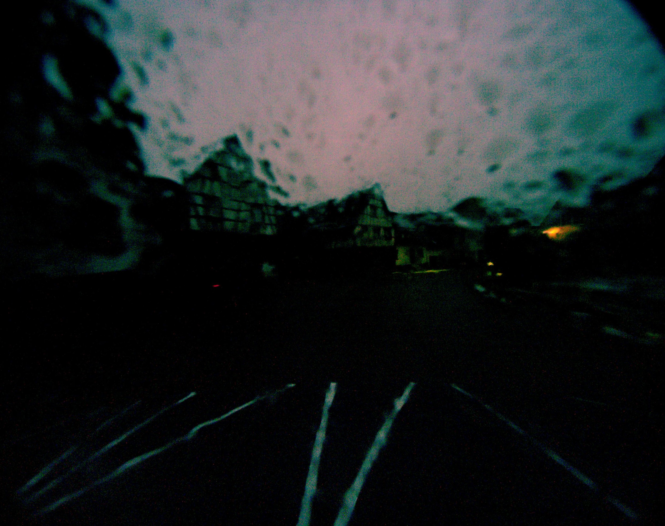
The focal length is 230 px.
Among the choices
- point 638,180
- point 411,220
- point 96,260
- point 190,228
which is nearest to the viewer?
point 96,260

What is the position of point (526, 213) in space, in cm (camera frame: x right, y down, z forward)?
(3675, -988, 4445)

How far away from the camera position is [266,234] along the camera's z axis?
1896 cm

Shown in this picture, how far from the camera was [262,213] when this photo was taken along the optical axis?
1866 cm

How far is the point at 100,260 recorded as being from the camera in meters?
7.03

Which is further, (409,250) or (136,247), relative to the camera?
(409,250)

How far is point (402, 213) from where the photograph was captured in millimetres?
38938

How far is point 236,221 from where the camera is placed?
17245 millimetres

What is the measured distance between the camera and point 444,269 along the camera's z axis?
105 ft

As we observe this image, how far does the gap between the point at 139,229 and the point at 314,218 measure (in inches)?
784

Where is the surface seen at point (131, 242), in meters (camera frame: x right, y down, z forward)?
(-8.04, -0.93, 9.30)

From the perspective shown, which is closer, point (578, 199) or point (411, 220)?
point (578, 199)

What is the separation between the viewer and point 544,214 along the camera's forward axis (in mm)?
20761

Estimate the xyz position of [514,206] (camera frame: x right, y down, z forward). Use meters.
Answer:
(35.30, -11.47, 45.55)

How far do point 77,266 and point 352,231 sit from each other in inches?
731

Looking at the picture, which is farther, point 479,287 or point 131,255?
point 479,287

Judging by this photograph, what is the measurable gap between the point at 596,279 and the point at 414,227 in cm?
2566

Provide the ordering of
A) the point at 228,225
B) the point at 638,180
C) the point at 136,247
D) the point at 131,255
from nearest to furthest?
the point at 131,255
the point at 136,247
the point at 228,225
the point at 638,180

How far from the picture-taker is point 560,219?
65.8 feet

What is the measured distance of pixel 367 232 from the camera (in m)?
23.2

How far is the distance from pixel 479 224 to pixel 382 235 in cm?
2648

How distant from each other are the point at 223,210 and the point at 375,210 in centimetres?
1446

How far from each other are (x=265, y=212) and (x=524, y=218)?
44.7m
